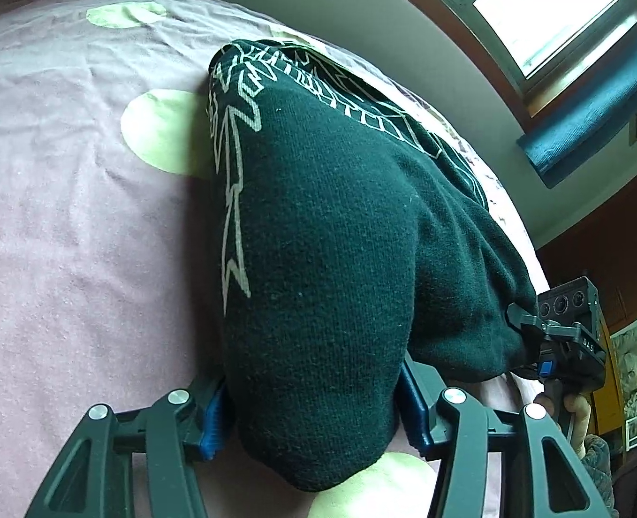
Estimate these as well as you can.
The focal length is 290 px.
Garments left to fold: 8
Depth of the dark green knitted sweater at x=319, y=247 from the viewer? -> 74 millimetres.
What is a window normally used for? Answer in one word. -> Light
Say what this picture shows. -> Two black gripper devices are handling a dark green knitted garment on a spotted sheet.
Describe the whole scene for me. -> A dark green knitted garment with a pale line pattern lies on a light sheet with pale green spots. Black gripper jaws with blue pads hold its near end, and a hand at the right holds another black gripper device at its side. A window and a blue hanging cloth are in the background.
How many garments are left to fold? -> There are 8 garments left to fold.
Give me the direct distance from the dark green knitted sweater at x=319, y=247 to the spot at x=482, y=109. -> 1067 millimetres.
